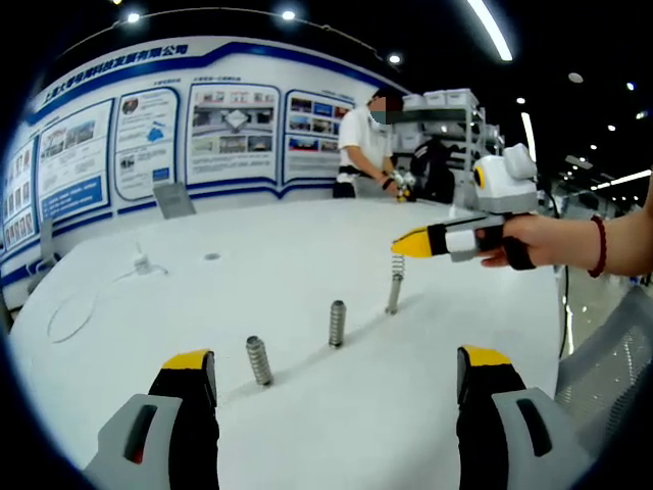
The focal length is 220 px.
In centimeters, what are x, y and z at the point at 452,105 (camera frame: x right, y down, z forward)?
(122.1, -147.5, 158.4)

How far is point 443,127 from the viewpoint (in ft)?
8.99

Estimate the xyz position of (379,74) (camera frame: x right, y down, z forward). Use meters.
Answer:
(0.686, -2.605, 2.354)

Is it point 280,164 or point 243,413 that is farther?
point 280,164

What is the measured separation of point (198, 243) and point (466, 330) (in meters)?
0.62

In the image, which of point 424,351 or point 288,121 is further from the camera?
point 288,121

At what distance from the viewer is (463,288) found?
0.34 m

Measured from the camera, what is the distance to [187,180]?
1614 millimetres

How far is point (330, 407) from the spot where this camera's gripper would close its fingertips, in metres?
0.08

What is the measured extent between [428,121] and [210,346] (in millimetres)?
3139

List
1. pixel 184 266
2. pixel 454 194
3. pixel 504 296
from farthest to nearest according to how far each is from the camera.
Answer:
pixel 454 194
pixel 184 266
pixel 504 296

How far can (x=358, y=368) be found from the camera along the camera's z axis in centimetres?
19.4

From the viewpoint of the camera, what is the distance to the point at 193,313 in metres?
0.25

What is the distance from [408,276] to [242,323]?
296mm

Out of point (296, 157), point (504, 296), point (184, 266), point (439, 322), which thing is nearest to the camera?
point (439, 322)

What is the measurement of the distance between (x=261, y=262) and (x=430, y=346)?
0.34m

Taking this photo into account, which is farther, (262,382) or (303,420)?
(262,382)

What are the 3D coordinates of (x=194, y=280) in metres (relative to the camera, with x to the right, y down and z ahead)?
(-0.250, 0.054, 0.332)

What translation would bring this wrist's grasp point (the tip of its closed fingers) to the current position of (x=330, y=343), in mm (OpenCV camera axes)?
(-6, 44, 108)

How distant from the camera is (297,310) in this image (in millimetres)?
282

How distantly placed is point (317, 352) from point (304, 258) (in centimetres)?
25.7

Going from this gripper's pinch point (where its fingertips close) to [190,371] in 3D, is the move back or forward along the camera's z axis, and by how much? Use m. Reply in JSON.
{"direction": "back", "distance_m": 0.049}

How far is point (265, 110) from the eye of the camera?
70.96 inches

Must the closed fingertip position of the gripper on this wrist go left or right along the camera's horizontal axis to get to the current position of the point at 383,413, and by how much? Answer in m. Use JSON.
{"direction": "right", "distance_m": 0.039}

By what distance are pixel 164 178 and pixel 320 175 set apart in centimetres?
174.7

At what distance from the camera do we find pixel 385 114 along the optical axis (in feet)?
4.03

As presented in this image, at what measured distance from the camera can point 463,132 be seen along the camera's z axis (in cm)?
264.1
